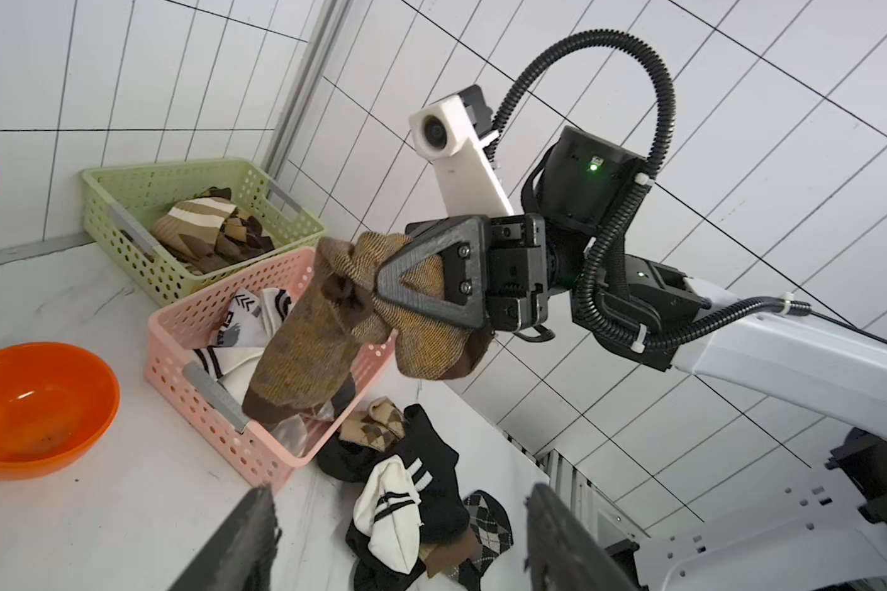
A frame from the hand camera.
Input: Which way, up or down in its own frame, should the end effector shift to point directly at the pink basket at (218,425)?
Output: down
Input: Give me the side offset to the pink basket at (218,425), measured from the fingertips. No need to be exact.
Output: 7 inches to the left
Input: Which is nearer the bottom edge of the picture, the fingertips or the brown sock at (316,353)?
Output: the fingertips
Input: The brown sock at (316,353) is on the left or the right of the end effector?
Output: left
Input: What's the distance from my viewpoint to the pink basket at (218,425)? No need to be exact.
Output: 17 inches
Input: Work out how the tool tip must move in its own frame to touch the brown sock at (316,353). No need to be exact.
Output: 2 inches to the left; 3 inches down; 6 inches forward
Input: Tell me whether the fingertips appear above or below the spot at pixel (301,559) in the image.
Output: above
